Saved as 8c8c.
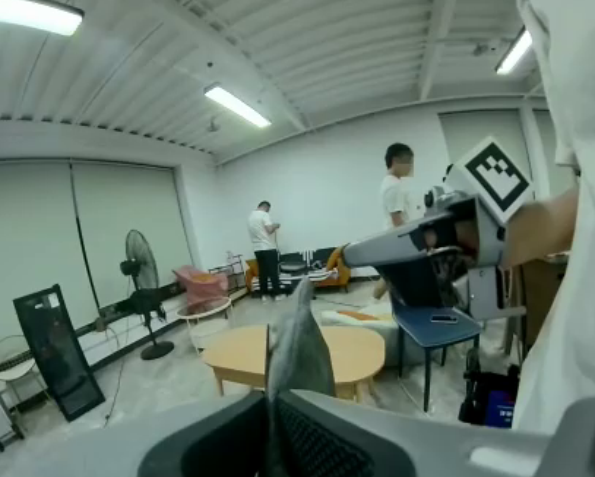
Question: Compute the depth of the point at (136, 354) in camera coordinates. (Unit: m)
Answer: 1.98

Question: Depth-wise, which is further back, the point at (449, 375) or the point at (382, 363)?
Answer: point at (449, 375)

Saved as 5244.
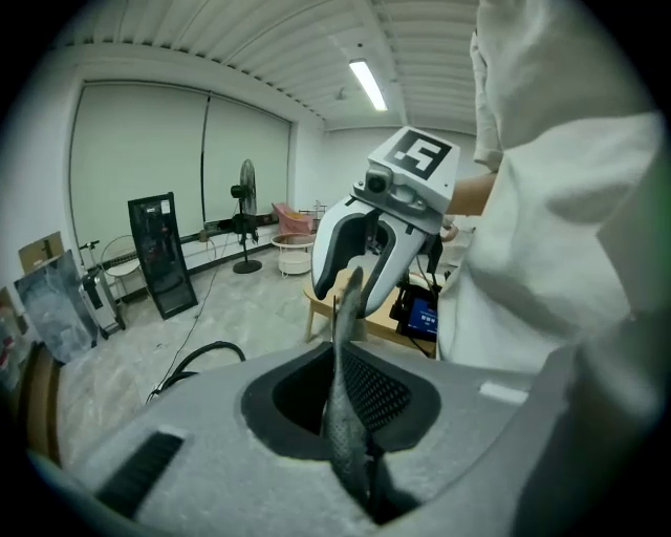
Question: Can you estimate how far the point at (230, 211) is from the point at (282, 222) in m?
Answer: 0.92

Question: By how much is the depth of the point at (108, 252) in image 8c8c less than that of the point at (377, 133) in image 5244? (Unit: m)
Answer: 0.60

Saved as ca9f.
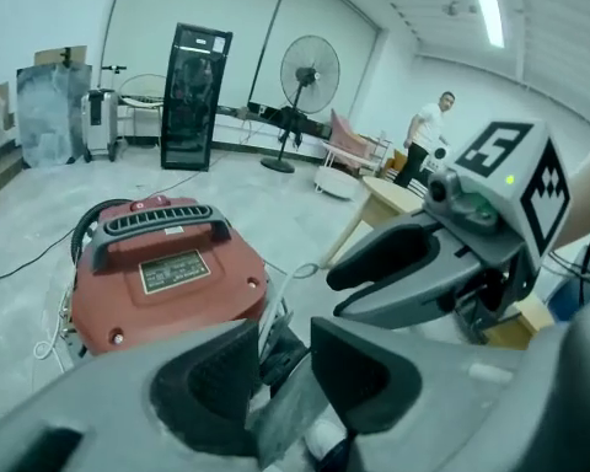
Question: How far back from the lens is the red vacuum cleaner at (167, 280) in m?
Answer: 0.14

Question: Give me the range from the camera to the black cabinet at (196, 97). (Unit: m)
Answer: 1.01

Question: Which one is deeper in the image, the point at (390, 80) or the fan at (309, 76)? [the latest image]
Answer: point at (390, 80)

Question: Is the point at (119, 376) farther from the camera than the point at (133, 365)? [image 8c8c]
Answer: no

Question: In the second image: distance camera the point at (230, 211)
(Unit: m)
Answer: 2.27

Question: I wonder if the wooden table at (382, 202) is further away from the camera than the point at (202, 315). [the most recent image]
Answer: yes

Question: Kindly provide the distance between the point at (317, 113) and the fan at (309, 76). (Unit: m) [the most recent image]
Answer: 1.13

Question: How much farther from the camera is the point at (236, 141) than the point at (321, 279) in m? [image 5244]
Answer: 1.76

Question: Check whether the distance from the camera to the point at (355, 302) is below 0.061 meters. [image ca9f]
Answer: no

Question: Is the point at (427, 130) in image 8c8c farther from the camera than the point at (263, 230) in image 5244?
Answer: yes

